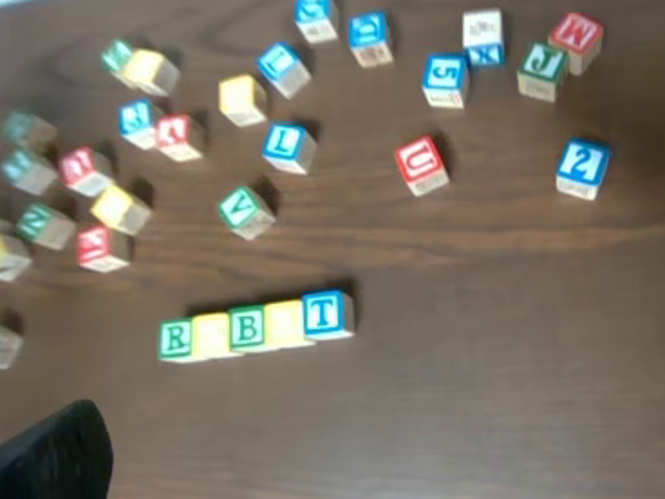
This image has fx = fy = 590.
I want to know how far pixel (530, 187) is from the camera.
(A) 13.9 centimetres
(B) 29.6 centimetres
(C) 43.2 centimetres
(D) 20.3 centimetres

C

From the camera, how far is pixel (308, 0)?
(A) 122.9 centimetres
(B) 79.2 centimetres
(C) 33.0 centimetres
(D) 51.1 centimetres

D

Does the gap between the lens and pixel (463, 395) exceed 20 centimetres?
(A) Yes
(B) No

A

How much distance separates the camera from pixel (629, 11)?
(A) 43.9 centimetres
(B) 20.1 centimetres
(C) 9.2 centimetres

A

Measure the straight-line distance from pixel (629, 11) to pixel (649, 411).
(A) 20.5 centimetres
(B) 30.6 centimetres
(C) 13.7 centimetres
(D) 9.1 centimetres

B

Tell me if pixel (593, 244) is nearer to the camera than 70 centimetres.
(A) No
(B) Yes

B

